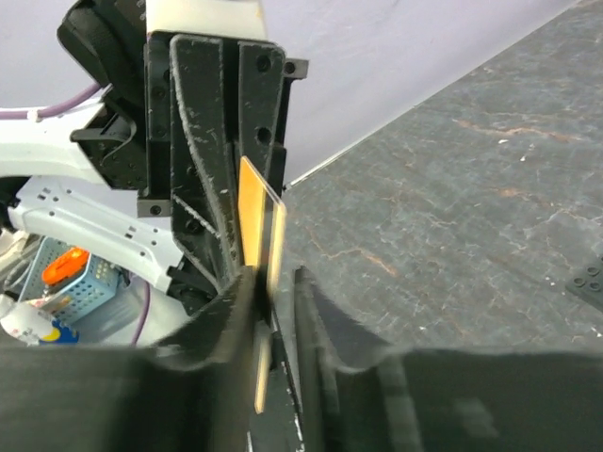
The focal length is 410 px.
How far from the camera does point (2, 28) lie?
1.821ft

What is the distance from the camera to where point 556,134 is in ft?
1.722

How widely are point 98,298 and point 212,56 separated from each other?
75.2cm

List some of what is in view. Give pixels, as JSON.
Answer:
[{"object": "card", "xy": [251, 212]}]

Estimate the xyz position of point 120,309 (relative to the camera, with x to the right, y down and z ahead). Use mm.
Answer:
(-350, 160, 763)

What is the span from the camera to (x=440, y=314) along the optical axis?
1.461 ft

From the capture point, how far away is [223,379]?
55 mm

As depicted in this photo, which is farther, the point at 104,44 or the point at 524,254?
the point at 524,254

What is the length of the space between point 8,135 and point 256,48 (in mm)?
289

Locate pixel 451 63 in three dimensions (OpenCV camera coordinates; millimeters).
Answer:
(272, -295, 753)

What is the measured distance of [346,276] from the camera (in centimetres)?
54.5

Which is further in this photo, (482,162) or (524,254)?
(482,162)

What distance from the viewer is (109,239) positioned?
0.456 meters

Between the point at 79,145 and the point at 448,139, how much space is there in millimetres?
502

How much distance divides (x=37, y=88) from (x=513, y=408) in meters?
0.756

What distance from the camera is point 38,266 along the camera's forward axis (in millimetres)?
885

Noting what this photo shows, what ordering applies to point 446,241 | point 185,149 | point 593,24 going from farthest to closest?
point 593,24
point 446,241
point 185,149

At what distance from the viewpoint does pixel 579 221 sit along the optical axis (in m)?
0.437
